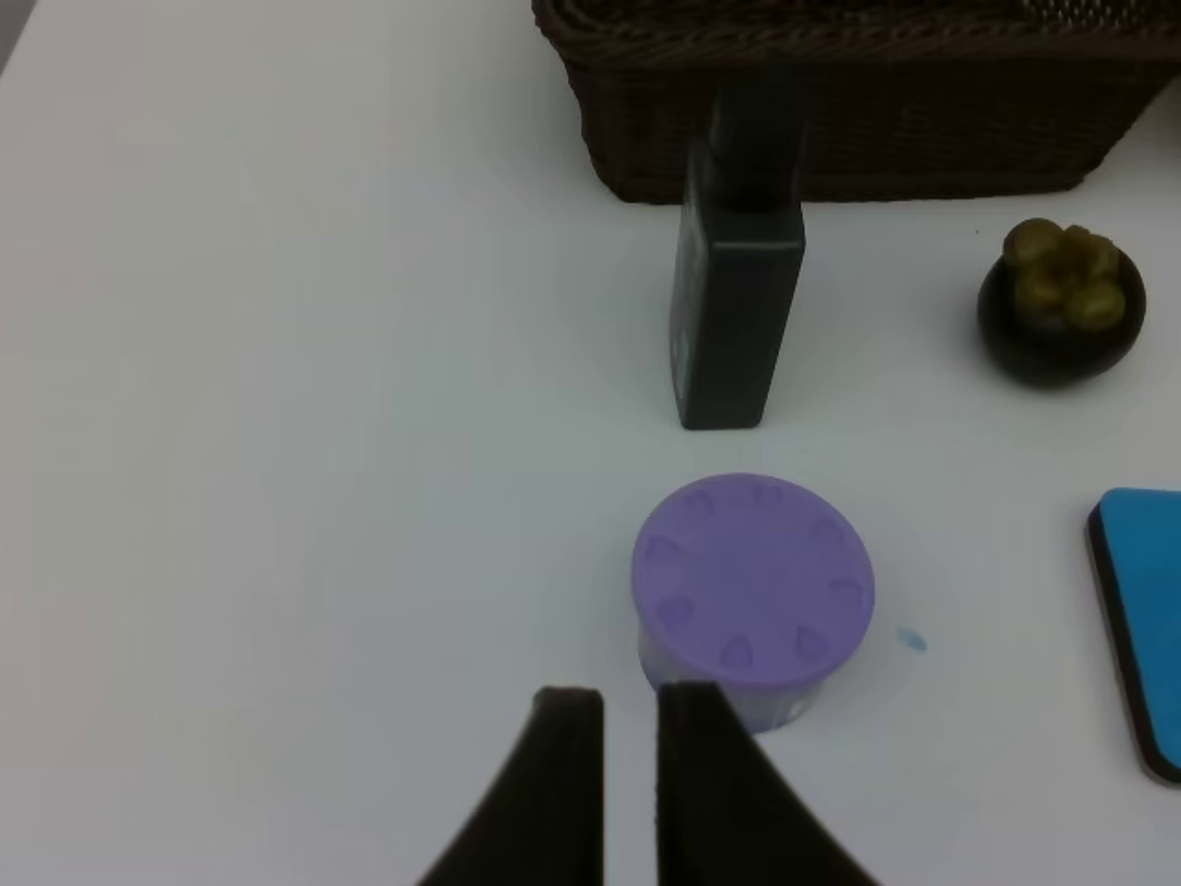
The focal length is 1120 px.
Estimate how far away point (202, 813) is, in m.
0.354
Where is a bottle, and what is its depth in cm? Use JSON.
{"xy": [740, 253], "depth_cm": 36.8}
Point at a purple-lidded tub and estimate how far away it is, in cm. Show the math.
Position in the image: (751, 576)
Edge pixels: (636, 547), (859, 645)
Span in the image = √((859 - 636)² + (645 - 547)²) = 244 px
True span ≈ 7.4 cm
Distance = focal length · true span / span in the image = 1120 · 7.4 / 244 = 34.0 cm
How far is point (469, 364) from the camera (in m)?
0.466
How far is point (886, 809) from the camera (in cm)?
36.2
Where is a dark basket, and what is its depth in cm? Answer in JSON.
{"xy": [936, 96], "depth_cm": 46.3}
